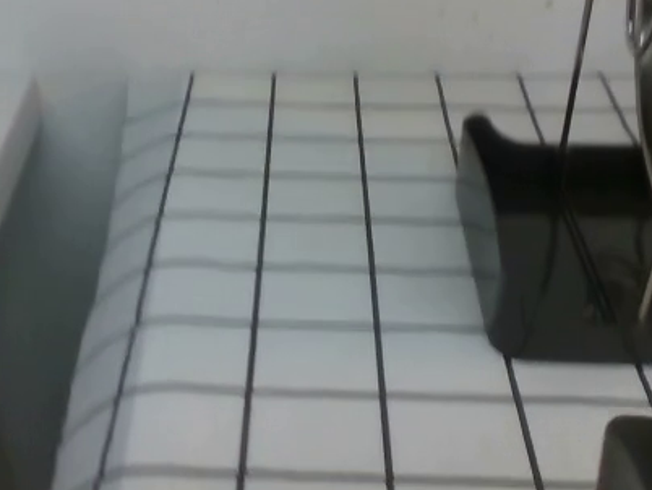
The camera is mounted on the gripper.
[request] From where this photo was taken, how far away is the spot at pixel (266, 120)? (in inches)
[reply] The depth is 22.3 in.
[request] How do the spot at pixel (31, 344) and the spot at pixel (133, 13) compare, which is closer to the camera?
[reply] Looks like the spot at pixel (133, 13).
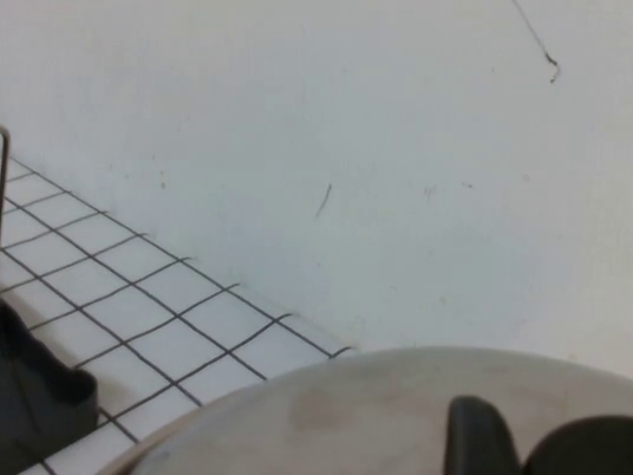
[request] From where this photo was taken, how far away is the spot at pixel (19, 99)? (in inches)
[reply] The depth is 24.1 in.
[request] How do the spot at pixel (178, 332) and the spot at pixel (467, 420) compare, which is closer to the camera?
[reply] Looks like the spot at pixel (467, 420).
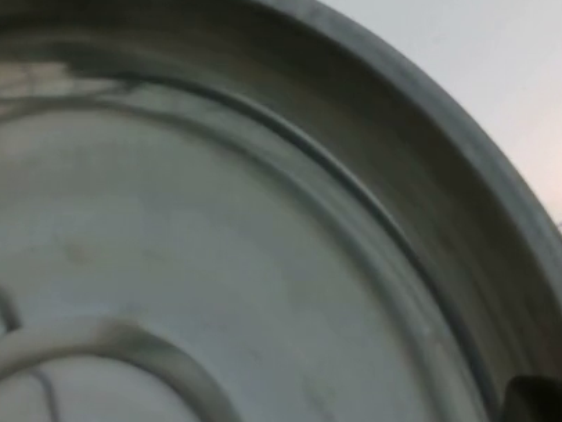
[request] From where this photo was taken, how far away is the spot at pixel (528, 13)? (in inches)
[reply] The depth is 21.7 in.
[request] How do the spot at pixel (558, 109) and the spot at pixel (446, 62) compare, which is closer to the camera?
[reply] Looks like the spot at pixel (446, 62).
